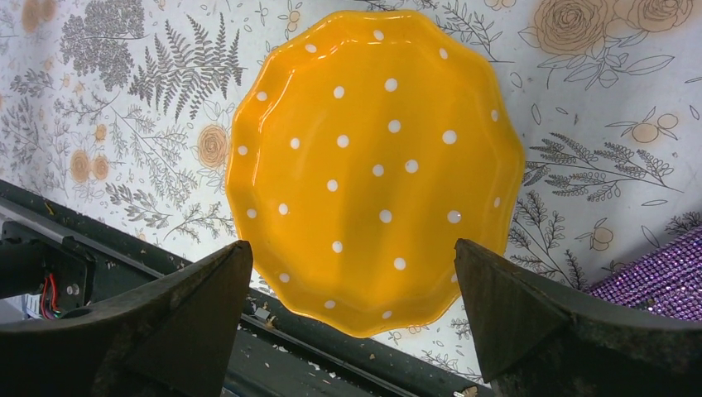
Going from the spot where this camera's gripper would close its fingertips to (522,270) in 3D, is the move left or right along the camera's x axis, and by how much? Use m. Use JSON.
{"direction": "right", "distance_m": 0.050}

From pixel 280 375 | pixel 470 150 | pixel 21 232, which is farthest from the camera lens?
pixel 21 232

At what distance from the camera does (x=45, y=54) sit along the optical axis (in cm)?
44.5

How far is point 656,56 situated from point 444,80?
0.369ft

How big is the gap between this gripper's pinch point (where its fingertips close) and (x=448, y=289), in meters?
0.079

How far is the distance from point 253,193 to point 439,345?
17.1cm

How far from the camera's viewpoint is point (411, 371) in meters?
0.272

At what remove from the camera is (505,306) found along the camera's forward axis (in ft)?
0.326

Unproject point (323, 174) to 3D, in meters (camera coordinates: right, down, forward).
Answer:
(-0.021, -0.019, 0.242)

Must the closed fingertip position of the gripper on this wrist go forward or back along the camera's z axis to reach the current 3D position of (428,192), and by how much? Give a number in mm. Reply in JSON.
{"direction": "forward", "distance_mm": 61}

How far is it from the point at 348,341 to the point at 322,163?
151 mm

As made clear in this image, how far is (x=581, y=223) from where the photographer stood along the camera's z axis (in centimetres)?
20.8

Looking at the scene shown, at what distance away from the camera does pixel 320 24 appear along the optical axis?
0.724ft

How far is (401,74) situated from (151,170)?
28.6 cm

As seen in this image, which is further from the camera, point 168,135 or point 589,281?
point 168,135

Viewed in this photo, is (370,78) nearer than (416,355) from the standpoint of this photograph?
Yes

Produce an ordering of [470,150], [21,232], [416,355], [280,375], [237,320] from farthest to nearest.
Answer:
1. [21,232]
2. [280,375]
3. [416,355]
4. [470,150]
5. [237,320]

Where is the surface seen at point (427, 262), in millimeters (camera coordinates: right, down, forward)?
(43, 36, 212)

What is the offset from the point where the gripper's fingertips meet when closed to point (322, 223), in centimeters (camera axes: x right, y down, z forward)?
(-2.1, -0.4, 9.4)

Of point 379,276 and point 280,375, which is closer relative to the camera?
point 379,276

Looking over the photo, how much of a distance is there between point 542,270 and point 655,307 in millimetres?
58

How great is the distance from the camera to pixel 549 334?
77 mm

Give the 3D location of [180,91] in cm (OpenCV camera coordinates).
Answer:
(-16.8, -10.8, 34.4)

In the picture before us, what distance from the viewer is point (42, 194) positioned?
0.458 meters

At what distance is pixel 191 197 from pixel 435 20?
0.861ft

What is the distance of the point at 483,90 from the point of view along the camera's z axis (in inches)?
7.32

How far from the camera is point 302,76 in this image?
244 mm
